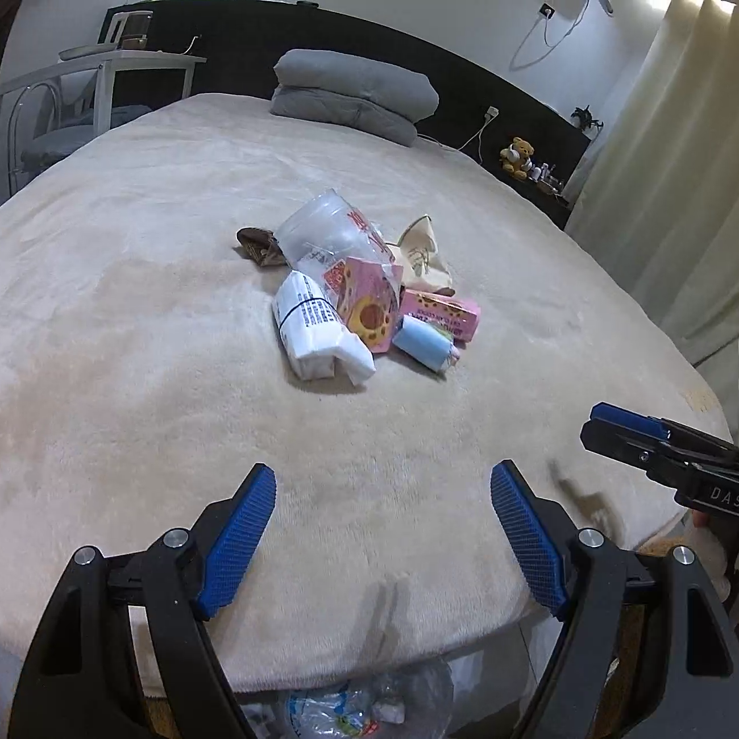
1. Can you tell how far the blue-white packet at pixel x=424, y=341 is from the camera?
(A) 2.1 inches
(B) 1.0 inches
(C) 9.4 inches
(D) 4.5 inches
C
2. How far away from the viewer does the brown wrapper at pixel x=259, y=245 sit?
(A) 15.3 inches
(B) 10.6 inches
B
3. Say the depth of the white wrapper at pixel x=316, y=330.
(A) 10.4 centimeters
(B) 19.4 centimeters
B
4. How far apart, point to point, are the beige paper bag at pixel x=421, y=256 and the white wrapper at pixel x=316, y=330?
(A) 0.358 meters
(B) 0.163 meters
B
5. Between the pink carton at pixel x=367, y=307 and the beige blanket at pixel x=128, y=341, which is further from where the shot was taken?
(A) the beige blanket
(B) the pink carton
B
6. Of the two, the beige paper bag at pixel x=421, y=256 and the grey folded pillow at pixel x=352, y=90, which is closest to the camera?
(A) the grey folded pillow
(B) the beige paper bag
B
